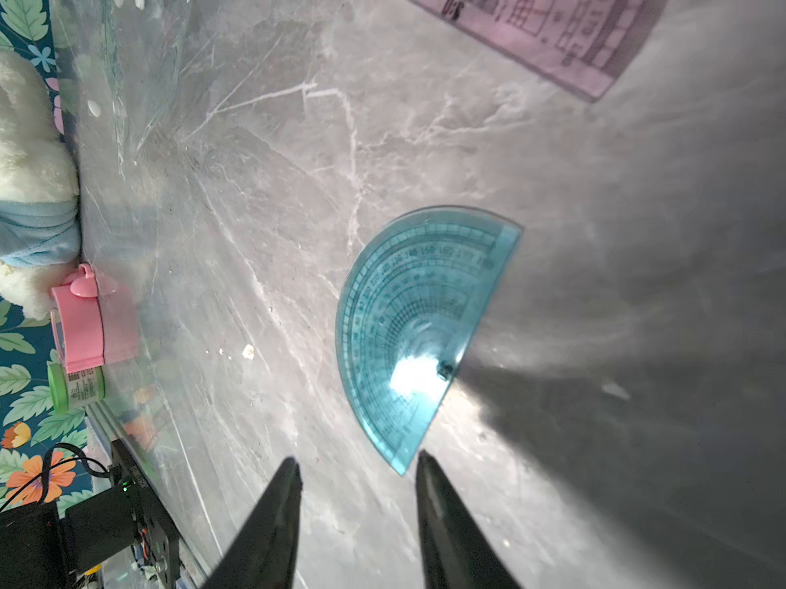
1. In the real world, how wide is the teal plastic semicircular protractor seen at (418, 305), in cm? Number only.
5.5
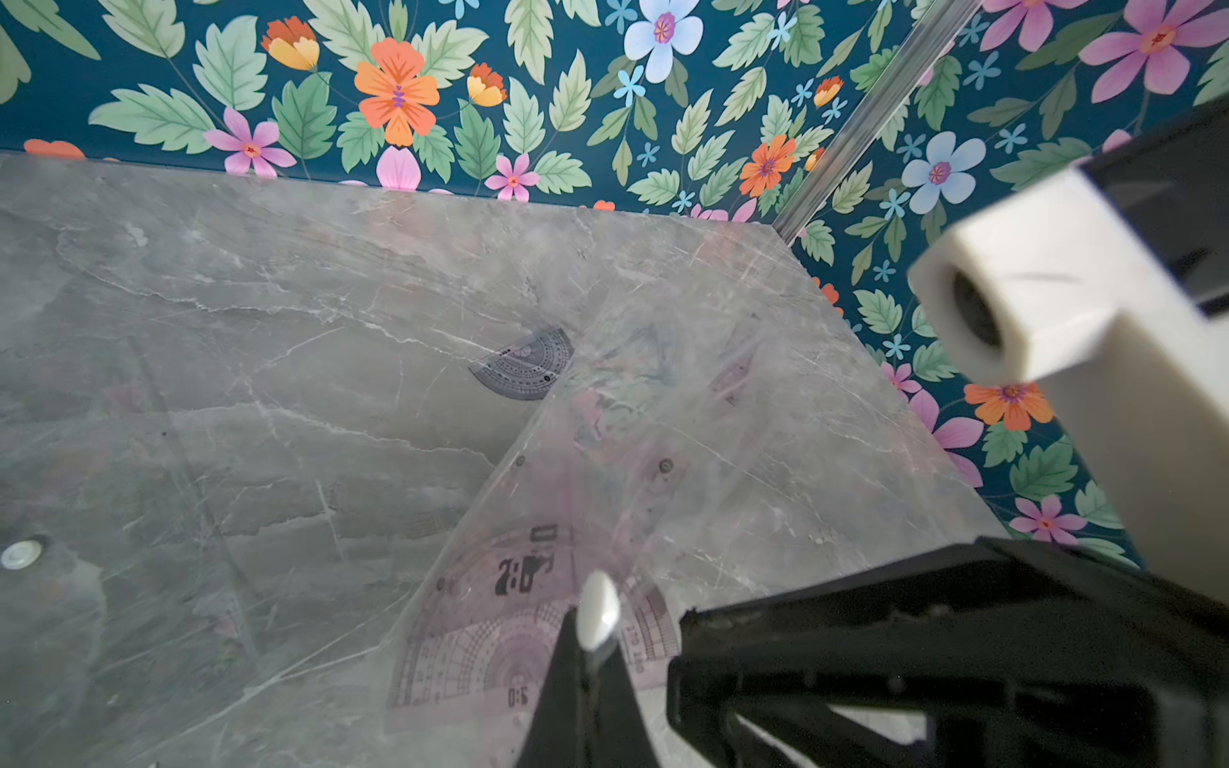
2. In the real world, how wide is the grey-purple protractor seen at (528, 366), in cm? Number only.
5.4
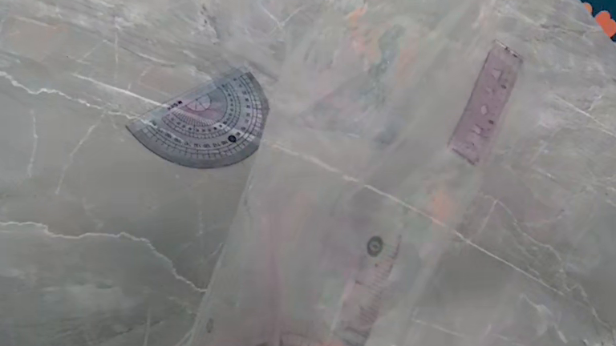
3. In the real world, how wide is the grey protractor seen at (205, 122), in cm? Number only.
5.4
